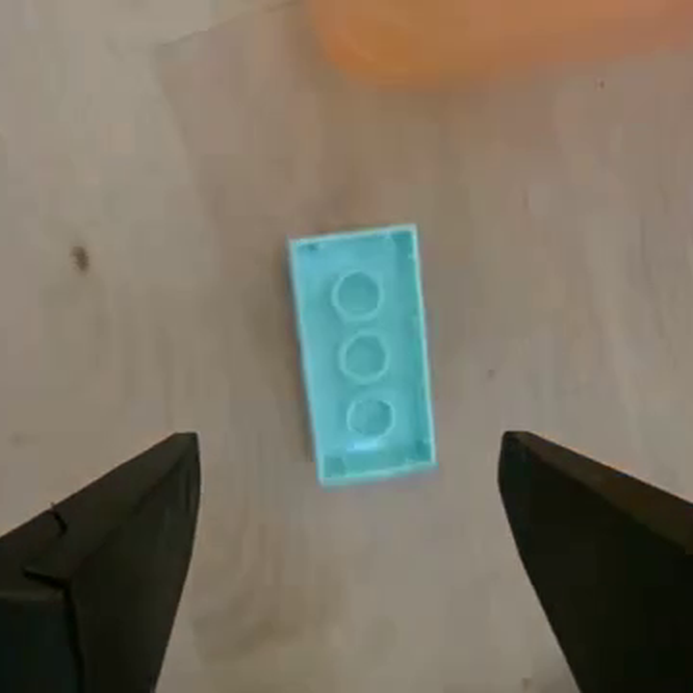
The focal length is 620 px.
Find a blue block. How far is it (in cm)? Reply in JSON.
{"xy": [355, 270], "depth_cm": 15.5}
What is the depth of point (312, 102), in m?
0.155
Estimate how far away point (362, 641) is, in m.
0.184
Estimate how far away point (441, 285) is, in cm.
16.7
